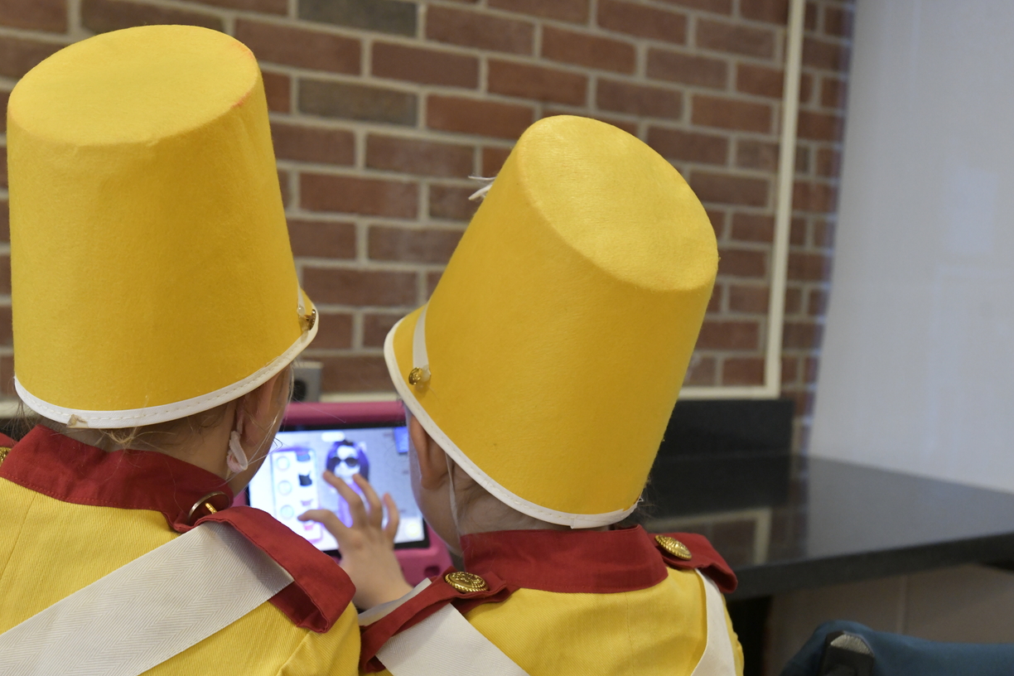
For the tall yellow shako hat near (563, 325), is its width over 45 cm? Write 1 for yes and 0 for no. 0
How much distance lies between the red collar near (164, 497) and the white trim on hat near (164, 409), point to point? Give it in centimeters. approx 6.0 cm
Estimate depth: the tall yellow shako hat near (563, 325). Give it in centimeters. The tall yellow shako hat near (563, 325) sits about 87.5 cm away.
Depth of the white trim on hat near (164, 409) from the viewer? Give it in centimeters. The depth is 81.5 cm.
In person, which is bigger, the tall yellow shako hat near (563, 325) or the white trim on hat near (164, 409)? bigger is the tall yellow shako hat
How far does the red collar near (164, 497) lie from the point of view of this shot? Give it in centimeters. About 81.3 cm.
